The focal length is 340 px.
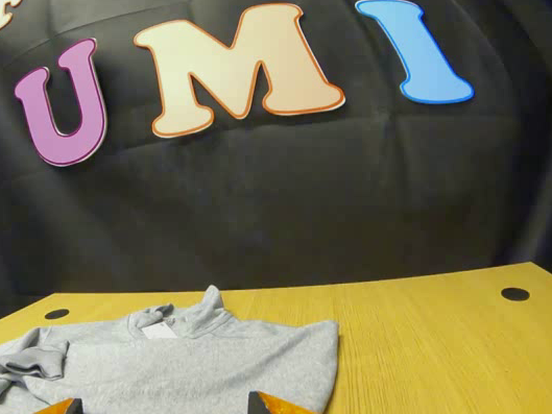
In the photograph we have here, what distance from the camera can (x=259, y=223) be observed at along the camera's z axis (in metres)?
0.622

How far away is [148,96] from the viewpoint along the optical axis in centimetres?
60.9

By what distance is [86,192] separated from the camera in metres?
0.634

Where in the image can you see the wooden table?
[464, 362]

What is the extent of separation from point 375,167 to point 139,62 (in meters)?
0.516

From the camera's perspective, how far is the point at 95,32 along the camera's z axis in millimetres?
594

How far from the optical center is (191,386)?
0.288 metres

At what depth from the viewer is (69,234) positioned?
64.5cm

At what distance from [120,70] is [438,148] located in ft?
2.151

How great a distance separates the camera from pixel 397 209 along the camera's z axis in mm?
596

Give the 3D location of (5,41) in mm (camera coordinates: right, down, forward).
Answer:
(-661, -582, 593)

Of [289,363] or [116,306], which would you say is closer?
[289,363]

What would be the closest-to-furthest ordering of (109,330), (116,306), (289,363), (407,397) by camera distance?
(407,397), (289,363), (109,330), (116,306)

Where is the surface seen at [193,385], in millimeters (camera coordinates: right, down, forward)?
(-73, 206, 290)

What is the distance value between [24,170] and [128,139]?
0.983 ft

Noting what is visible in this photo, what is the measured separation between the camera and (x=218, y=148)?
61.4 centimetres

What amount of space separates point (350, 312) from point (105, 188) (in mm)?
540

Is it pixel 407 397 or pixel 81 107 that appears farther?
pixel 81 107
